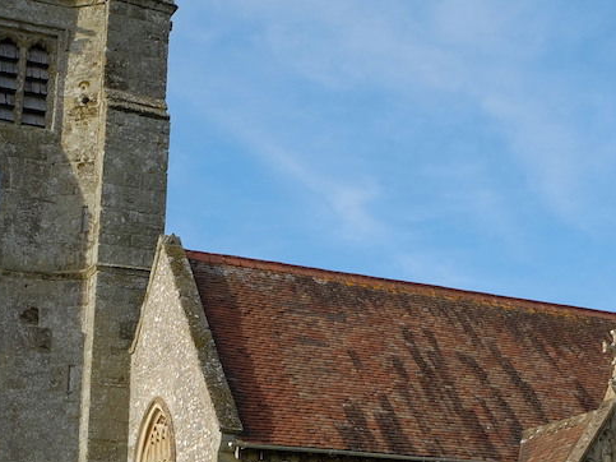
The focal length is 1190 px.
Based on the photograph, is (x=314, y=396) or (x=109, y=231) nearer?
(x=314, y=396)

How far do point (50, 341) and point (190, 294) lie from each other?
4.32 meters

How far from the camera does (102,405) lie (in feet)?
84.7

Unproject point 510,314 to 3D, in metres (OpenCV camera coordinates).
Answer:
(4.88, 2.02, 28.43)

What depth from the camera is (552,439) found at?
22371 millimetres

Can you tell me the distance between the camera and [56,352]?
1041 inches

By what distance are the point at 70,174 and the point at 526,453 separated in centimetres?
1232

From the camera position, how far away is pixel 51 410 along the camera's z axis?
25.9 m

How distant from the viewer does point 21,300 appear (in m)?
26.5

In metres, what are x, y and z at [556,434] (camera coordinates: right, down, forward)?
(4.76, 3.89, 22.45)

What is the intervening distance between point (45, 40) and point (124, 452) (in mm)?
10206

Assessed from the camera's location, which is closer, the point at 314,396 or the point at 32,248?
the point at 314,396

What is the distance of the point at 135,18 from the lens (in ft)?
96.4

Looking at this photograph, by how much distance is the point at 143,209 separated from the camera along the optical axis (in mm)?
27581

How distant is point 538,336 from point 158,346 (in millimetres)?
9118

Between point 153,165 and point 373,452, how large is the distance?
9.65 m

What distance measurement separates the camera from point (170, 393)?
77.6ft

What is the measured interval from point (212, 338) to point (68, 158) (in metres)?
7.17

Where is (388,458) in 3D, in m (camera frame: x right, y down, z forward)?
(1.50, 4.27, 22.03)

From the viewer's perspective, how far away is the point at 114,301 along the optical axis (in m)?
26.6
